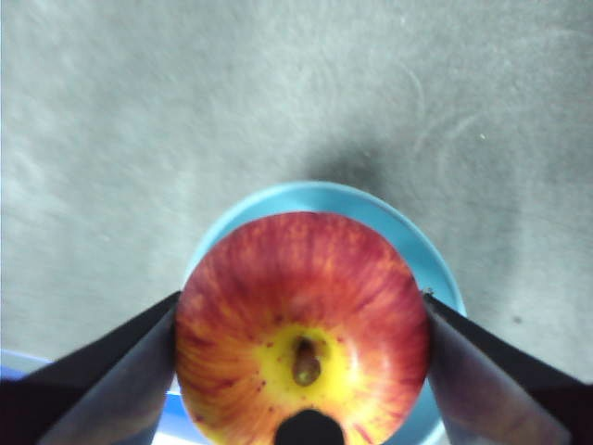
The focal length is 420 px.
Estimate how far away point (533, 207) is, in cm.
19.0
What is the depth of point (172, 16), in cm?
25.2
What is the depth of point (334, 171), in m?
0.221
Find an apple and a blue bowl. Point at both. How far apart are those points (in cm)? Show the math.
Apple: at (301, 314), depth: about 9.8 cm
Blue bowl: at (422, 428), depth: about 16.1 cm
Difference across the image: about 7.4 cm
Depth difference = 16.1 - 9.8 = 6.3 cm
Straight-line distance = sqrt(difference across the image^2 + depth difference^2) = sqrt(7.4^2 + 6.3^2) = 9.7 cm
